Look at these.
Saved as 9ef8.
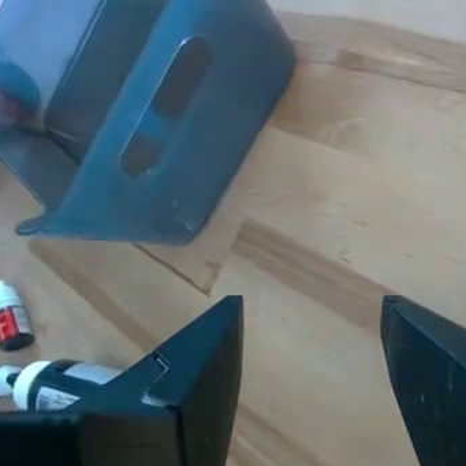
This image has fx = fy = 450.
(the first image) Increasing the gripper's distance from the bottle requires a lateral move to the right.
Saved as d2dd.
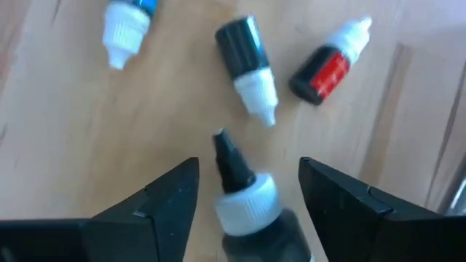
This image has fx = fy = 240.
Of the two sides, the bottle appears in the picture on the right.
